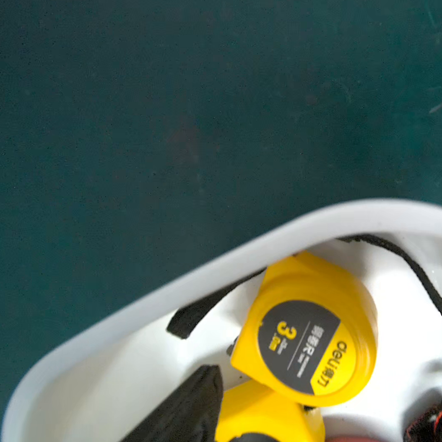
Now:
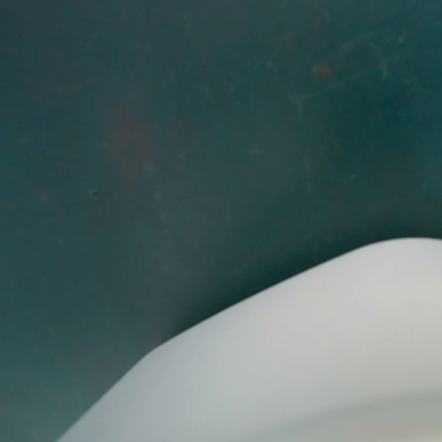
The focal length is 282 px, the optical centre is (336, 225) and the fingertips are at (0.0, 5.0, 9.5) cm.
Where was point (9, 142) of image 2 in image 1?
[98, 138]
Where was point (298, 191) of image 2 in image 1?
[294, 174]
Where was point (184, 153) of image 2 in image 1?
[219, 148]
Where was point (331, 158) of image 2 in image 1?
[316, 153]
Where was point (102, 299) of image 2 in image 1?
[149, 251]
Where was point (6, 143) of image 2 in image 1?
[96, 138]
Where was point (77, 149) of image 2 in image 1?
[145, 143]
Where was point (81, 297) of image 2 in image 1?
[133, 250]
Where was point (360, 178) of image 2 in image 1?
[335, 167]
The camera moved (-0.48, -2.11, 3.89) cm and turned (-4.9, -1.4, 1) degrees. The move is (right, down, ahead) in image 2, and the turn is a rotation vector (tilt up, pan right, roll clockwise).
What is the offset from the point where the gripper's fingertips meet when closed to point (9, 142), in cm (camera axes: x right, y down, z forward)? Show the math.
Same point in image 1: (98, 138)
Lens distortion: small
Without the rotation = (98, 138) rotated by (4.9, 1.4, -1) degrees = (101, 117)
Parallax in x = 101 - 9 = 92 px
Pixels from centre = 101 - 336 = -235 px
Depth = (focal length · move right - pixels from centre · move ahead) / parallax = (282 · (-0.48) - (-235) · 3.89) / 92 = (-135.36 - (-914.15)) / 92 = 778.79 / 92 = 8.5 cm
Right of the camera ≈ -9.9 cm
Down from the camera ≈ -2.3 cm
Offset = (right, down, depth) - fingertips = (-9.9, -2.3, 8.5) - (0.0, 5.0, 9.5) = (-9.9, -7.3, -1.0) cm
Between the fingers? no
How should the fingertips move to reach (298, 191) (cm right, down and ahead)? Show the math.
Same point in image 1: (294, 174)
Lens distortion: small
Without the rotation = (294, 174) rotated by (4.9, 1.4, -1) degrees = (299, 150)
Parallax in y = 150 - 191 = -41 px
Pixels from centre = 150 - 225 = -75 px
Depth = (focal length · move down - pixels from centre · move ahead) / parallax = (282 · (-2.11) - (-75) · 3.89) / (-41) = (-595.02 - (-291.75)) / (-41) = -303.27 / (-41) = 7.4 cm
Right of the camera = (x - centre x) · depth / focal length = (298 - 336) · 7.4 / 282 = -1.0 cm
Down from the camera = (y - centre y) · depth / focal length = (191 - 225) · 7.4 / 282 = -0.9 cm
Offset = (right, down, depth) - fingertips = (-1.0, -0.9, 7.4) - (0.0, 5.0, 9.5) = (-1.0, -5.9, -2.1) cm
Between the fingers? no
